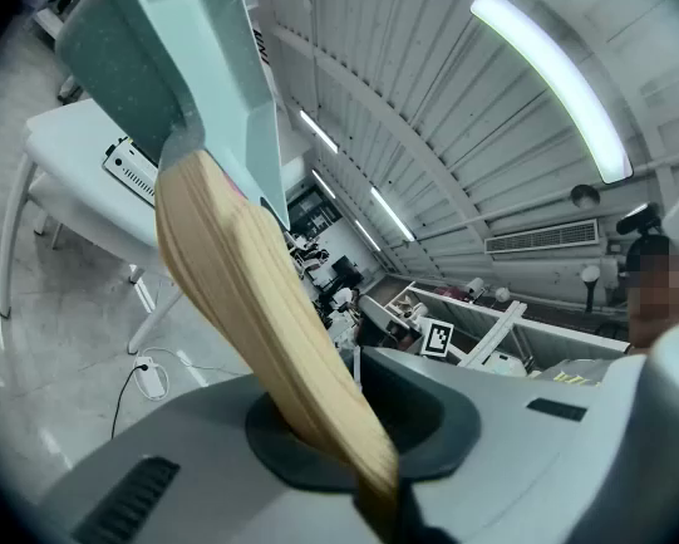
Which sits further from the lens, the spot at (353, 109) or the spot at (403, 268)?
The more distant is the spot at (403, 268).

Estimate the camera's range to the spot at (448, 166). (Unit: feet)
Looks like 5.8 ft.

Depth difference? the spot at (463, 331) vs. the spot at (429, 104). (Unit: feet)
It's 2.1 ft farther away.

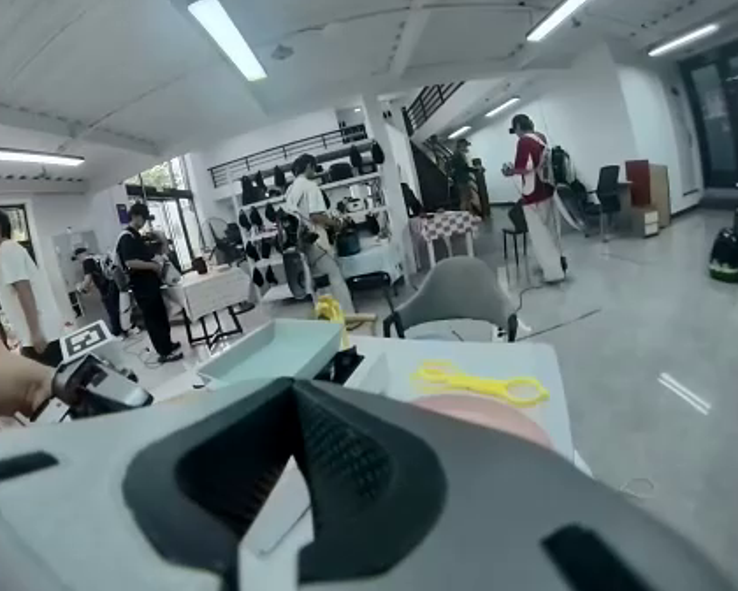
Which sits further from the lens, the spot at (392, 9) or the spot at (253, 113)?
The more distant is the spot at (253, 113).

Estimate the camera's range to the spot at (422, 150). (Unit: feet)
Looks like 16.4 ft.

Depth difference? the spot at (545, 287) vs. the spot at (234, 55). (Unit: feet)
It's 4.0 ft farther away.

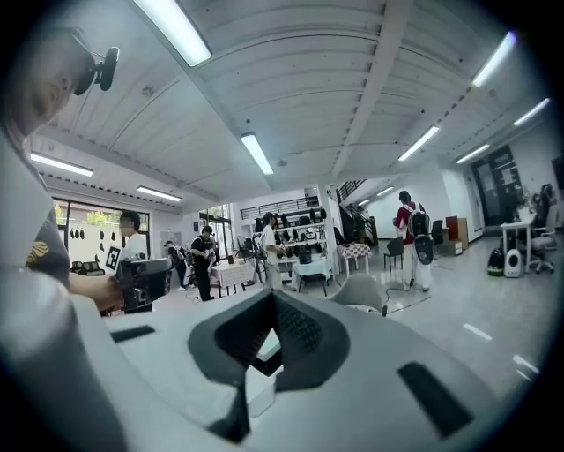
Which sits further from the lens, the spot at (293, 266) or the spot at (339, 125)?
The more distant is the spot at (293, 266).

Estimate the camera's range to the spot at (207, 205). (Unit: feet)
Looks like 13.5 ft.

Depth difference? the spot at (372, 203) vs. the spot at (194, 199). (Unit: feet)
It's 3.2 ft farther away.

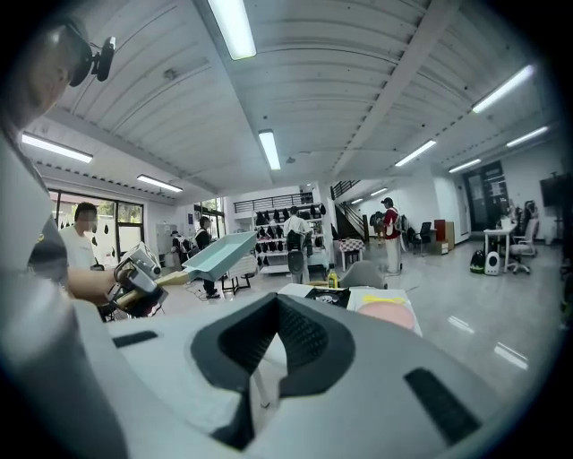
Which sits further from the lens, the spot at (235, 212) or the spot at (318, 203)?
The more distant is the spot at (235, 212).

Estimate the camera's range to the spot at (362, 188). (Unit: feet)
Looks like 15.4 ft.

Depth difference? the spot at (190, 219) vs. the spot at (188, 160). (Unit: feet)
It's 7.9 ft farther away.

